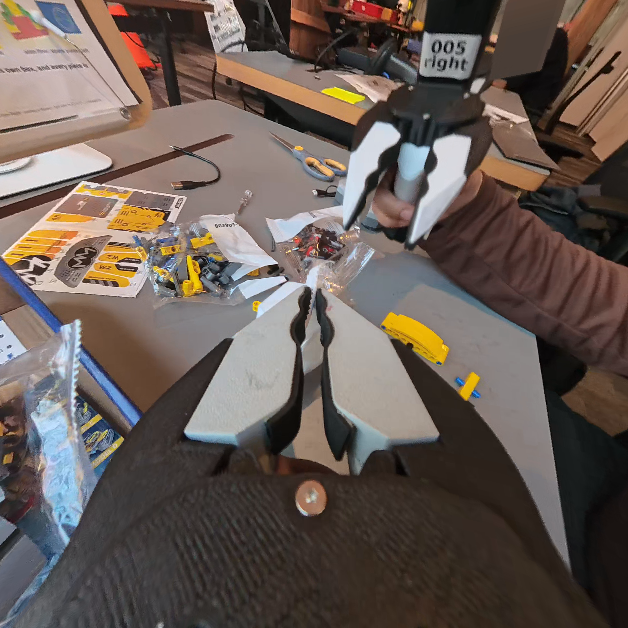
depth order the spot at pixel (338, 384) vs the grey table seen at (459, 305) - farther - The grey table seen at (459, 305).
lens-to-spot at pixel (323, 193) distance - 433 mm.
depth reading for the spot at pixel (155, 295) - 253 mm.
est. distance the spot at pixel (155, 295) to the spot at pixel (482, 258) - 359 mm.
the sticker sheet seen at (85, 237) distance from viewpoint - 282 mm.
